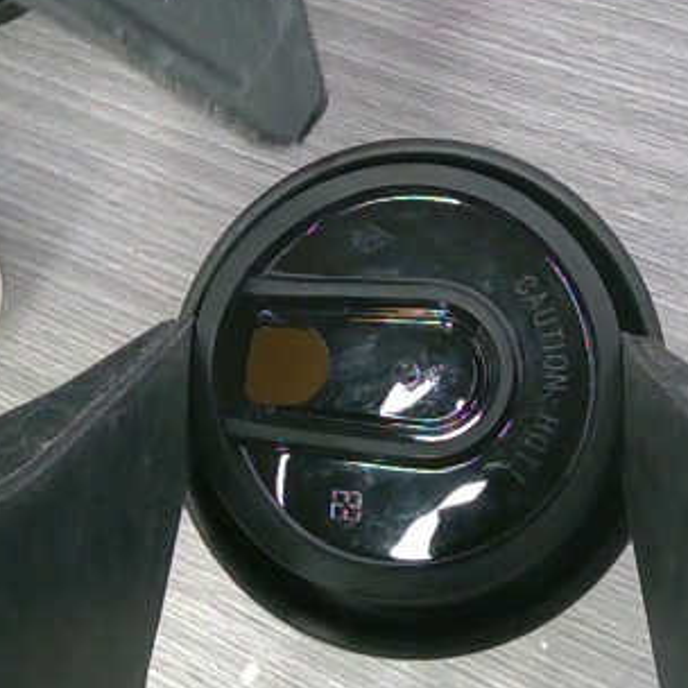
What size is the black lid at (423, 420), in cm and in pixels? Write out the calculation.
True size ≈ 8.3 cm
Edges: (423, 143), (423, 655)
Size in pixels = 655 - 143 = 512 px
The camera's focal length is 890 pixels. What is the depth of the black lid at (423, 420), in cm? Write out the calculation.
Distance = focal length * true size / size in pixels = 890 * 8.3 / 512 = 14.4 cm
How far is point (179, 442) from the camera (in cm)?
13.7
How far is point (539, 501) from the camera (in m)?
0.133
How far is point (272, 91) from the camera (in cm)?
14.3
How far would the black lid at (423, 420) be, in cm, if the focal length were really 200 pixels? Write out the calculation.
Distance = focal length * true size / size in pixels = 200 * 8.3 / 512 = 3.2 cm
